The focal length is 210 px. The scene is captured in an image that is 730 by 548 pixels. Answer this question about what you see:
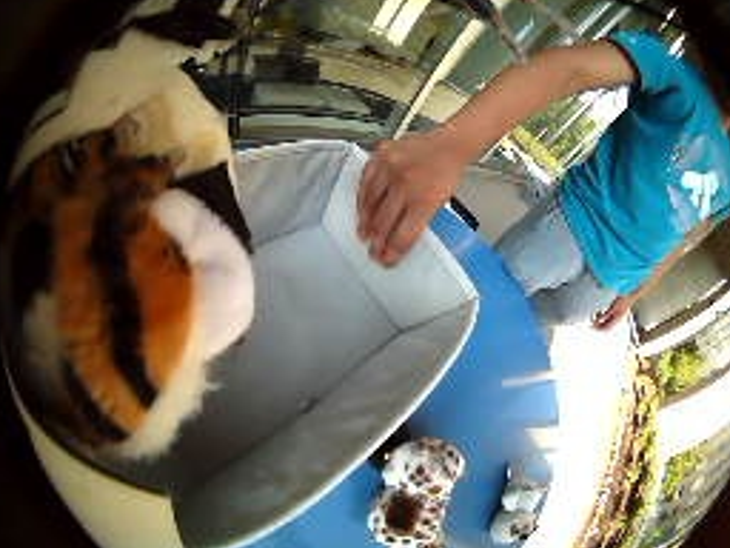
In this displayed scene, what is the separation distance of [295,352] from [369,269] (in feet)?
0.48

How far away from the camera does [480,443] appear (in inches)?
10.49

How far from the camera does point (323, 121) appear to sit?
4.498 feet

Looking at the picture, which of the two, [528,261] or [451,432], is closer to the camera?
[451,432]

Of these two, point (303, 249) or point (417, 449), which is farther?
point (303, 249)

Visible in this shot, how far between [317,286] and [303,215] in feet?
0.34

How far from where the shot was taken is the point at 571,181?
331mm

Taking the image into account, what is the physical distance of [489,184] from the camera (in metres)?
2.59

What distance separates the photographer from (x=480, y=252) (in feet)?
1.64

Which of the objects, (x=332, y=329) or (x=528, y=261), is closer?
(x=332, y=329)

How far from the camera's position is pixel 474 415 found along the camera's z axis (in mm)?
289

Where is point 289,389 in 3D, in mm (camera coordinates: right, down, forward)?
(-88, 131, 222)

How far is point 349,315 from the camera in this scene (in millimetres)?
291

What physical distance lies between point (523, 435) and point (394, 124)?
1992 mm

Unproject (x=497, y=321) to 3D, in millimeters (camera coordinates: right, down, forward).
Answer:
(288, 104, 410)

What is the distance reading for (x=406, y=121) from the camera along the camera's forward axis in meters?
1.45

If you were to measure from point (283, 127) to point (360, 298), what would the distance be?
4.610 ft

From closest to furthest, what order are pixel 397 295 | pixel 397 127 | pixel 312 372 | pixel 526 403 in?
1. pixel 312 372
2. pixel 397 295
3. pixel 526 403
4. pixel 397 127

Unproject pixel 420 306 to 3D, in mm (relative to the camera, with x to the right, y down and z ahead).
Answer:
(72, 43, 270)

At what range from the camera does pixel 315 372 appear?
0.24 m

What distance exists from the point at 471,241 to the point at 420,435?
45.0 cm

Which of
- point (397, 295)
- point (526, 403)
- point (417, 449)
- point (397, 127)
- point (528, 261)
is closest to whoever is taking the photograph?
point (417, 449)

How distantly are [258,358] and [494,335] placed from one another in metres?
0.42
